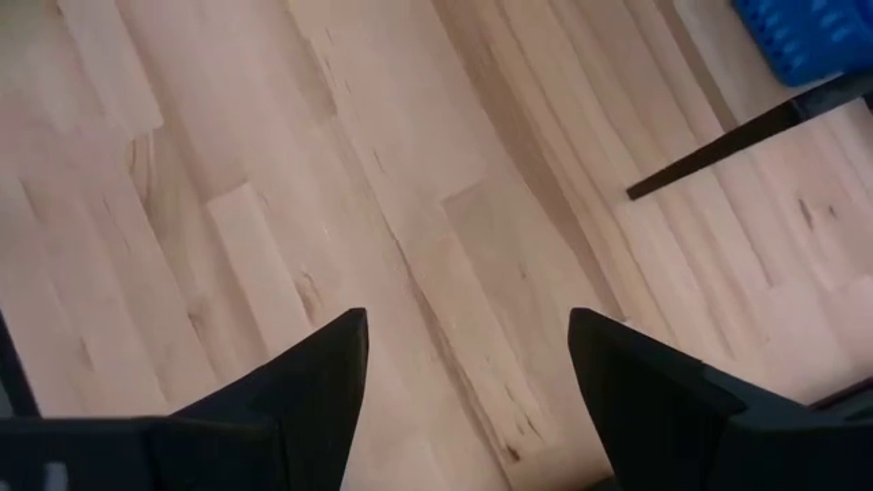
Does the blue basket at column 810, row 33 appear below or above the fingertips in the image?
above

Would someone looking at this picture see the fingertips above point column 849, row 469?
yes

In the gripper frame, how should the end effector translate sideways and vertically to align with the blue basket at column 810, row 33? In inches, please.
5.8 inches right, 3.0 inches up

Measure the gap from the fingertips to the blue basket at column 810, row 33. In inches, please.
7.8 inches

